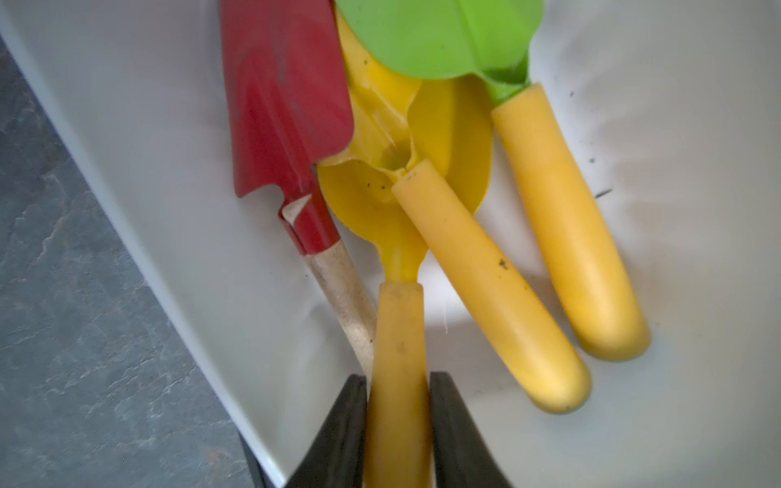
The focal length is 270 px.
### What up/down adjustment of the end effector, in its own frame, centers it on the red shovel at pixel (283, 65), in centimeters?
9.5 cm up

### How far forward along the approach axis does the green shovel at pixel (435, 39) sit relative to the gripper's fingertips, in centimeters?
approximately 4.3 cm

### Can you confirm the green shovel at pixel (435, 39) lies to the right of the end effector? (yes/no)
yes

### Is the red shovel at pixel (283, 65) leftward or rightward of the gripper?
left

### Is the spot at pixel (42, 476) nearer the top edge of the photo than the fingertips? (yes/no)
no

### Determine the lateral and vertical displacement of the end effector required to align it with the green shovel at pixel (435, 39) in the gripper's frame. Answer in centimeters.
1.3 cm to the right / 10.1 cm up

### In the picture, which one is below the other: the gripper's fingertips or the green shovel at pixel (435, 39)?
the gripper's fingertips

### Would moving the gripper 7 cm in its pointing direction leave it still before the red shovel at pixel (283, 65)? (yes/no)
no

